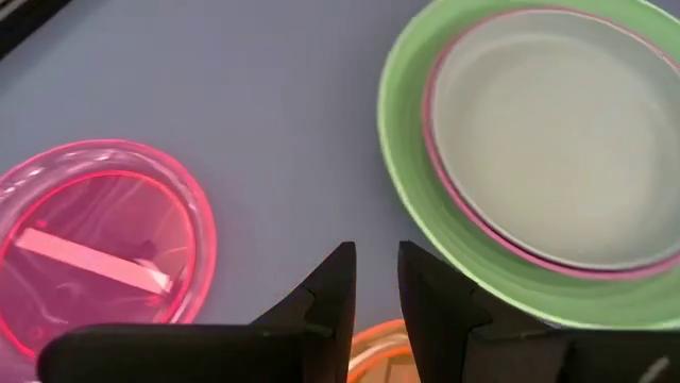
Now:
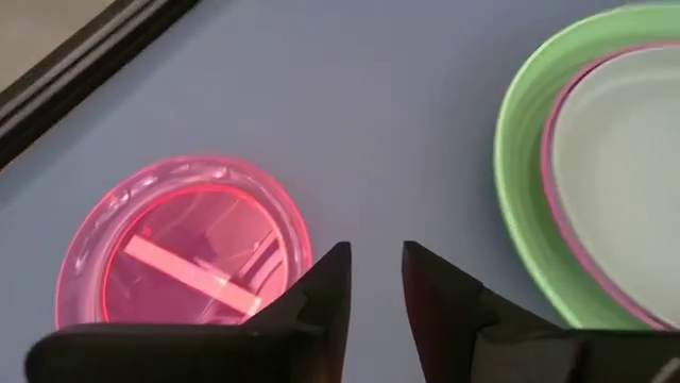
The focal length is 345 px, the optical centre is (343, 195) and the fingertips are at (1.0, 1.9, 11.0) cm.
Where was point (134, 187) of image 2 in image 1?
[20, 179]
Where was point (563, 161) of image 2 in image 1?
[444, 124]
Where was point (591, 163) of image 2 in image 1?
[469, 125]
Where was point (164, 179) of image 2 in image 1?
[55, 166]
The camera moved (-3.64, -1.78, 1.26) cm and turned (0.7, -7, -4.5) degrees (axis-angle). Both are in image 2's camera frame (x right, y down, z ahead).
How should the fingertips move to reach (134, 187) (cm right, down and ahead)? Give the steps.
In image 1: (20, 179)
Lens distortion: small
With the camera's turn undone = (20, 179) rotated by (-0.7, 7, 4.5) degrees = (93, 163)
Shift in x = 93 - 134 = -41 px
Pixels from centre = 93 - 343 = -250 px
Depth = (focal length * move right - pixels from centre * move ahead) / shift = (345 * (-3.64) - (-250) * 1.26) / (-41) = (-1255.8 - (-315)) / (-41) = -940.8 / (-41) = 22.9 cm
Right of the camera ~ -14.0 cm
Down from the camera ~ -0.5 cm
Offset = (right, down, depth) - fingertips = (-14.0, -0.5, 22.9) - (1.0, 1.9, 11.0) = (-15.0, -2.4, 11.9) cm
Would closing now pinch that exact spot? no
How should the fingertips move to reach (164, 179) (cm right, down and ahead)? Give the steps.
In image 1: (55, 166)
Lens distortion: small
With the camera's turn undone = (55, 166) rotated by (-0.7, 7, 4.5) degrees = (123, 154)
Shift in x = 123 - 164 = -41 px
Pixels from centre = 123 - 343 = -220 px
Depth = (focal length * move right - pixels from centre * move ahead) / shift = (345 * (-3.64) - (-220) * 1.26) / (-41) = (-1255.8 - (-277.2)) / (-41) = -978.6 / (-41) = 23.9 cm
Right of the camera = (x - centre x) * depth / focal length = (164 - 343) * 23.9 / 345 = -12.4 cm
Down from the camera = (y - centre y) * depth / focal length = (179 - 195) * 23.9 / 345 = -1.1 cm
Offset = (right, down, depth) - fingertips = (-12.4, -1.1, 23.9) - (1.0, 1.9, 11.0) = (-13.4, -3.0, 12.9) cm
Would closing now pinch that exact spot? no
